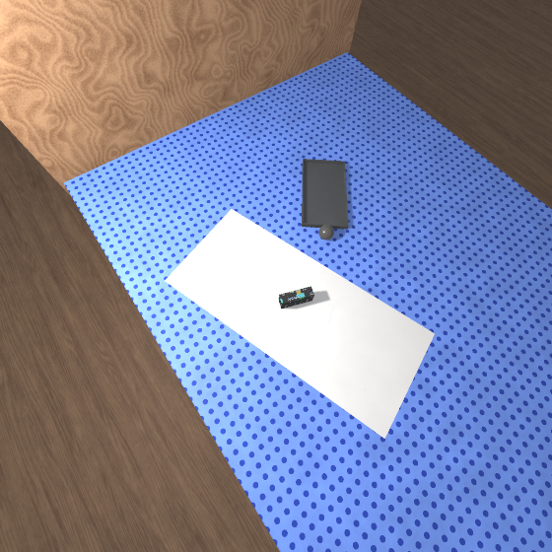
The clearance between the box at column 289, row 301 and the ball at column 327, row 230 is 14.7 centimeters.
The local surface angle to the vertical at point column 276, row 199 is 90°.
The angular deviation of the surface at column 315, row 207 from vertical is 90°.
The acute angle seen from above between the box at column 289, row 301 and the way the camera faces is 70°.
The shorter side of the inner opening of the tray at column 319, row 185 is 12.0 centimeters.
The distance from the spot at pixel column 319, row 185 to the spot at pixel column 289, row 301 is 37.9 centimeters.
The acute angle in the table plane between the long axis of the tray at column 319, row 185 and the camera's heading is 1°.
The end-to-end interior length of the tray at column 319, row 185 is 22.4 centimeters.
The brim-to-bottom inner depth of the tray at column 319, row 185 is 1.2 centimeters.
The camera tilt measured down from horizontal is 66°.
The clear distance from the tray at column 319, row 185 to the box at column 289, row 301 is 18.7 centimeters.
